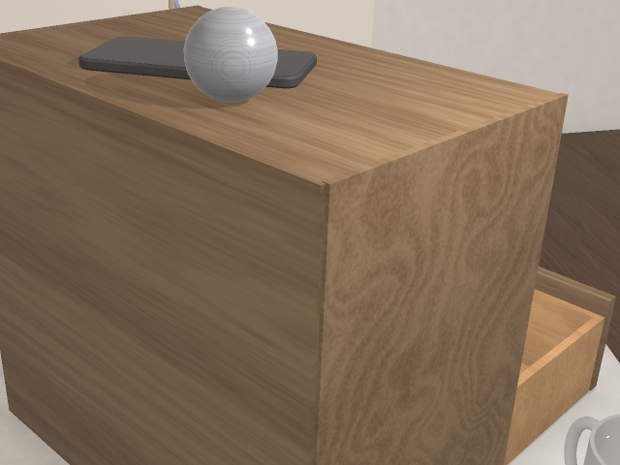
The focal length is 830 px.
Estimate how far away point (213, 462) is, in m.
0.550
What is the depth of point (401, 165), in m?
0.441
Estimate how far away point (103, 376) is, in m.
0.626
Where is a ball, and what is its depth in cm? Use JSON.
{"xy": [231, 54], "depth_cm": 48.2}
